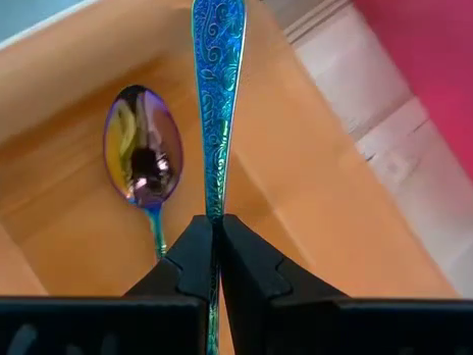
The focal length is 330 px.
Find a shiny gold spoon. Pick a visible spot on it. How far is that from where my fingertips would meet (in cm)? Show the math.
Where the fingertips would meet: pixel (218, 232), depth ~ 11.0 cm
Shiny gold spoon: pixel (143, 150), depth ~ 14.5 cm
Forward = object depth - fingertip depth = 14.5 - 11.0 = 3.5 cm
Right of the fingertips ~ -3.0 cm
Down from the fingertips ~ -2.9 cm
Total distance = sqrt(forward**2 + right**2 + down**2) = sqrt(3.5**2 + (-3.0)**2 + (-2.9)**2) = 5.4 cm
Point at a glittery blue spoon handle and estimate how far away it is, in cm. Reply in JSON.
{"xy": [218, 6], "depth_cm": 8.6}
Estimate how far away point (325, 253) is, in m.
0.171
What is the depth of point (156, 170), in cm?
14.5
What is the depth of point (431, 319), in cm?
3.5
